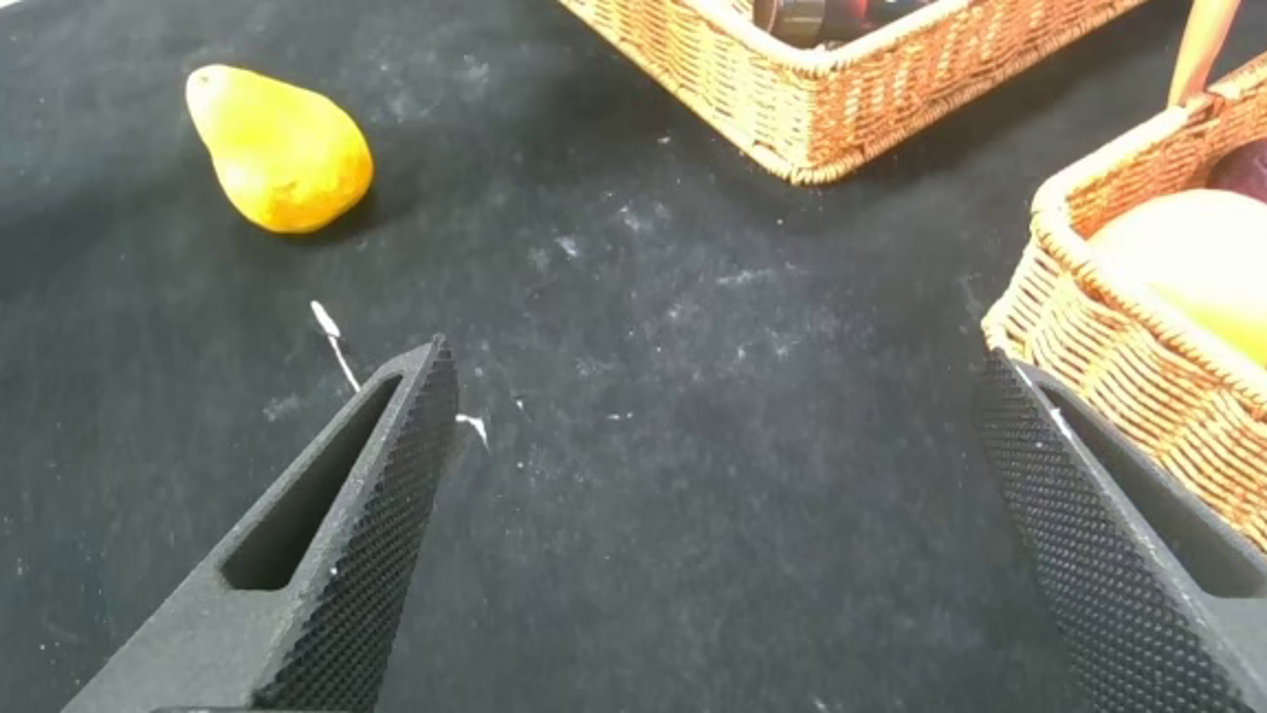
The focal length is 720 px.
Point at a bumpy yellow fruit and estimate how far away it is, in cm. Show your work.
Position in the image: (293, 157)
Endpoints: (216, 167), (343, 112)
Size in pixels = √((343 − 216)² + (167 − 112)²) = 138 px
Real size ≈ 6.6 cm
Depth = focal length × real size / size in pixels = 720 × 6.6 / 138 = 34.4 cm
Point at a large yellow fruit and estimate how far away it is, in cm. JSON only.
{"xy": [1202, 243], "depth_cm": 22.0}
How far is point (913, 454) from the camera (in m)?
0.27
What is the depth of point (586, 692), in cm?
23.7
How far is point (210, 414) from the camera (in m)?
0.32
